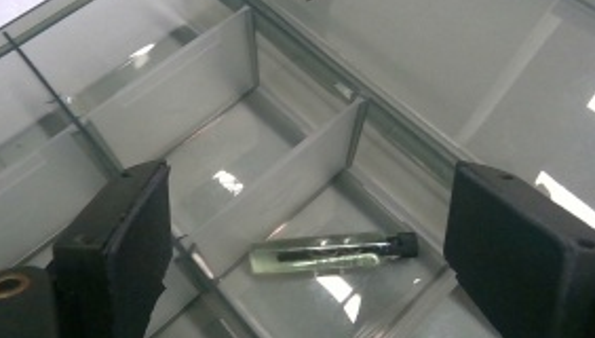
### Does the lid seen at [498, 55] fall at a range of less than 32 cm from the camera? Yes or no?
yes

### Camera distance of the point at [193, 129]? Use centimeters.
about 16.6 cm

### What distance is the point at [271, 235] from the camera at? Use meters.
about 0.150 m

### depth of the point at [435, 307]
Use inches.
about 5.6 in

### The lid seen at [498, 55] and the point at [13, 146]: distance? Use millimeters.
about 193 mm

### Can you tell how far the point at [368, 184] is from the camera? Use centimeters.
about 16.0 cm

